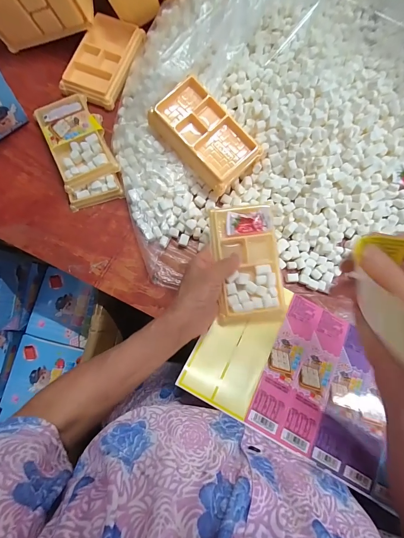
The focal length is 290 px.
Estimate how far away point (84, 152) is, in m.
0.391
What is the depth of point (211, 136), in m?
0.364
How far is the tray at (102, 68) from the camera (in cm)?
44.0
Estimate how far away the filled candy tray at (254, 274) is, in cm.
35.6
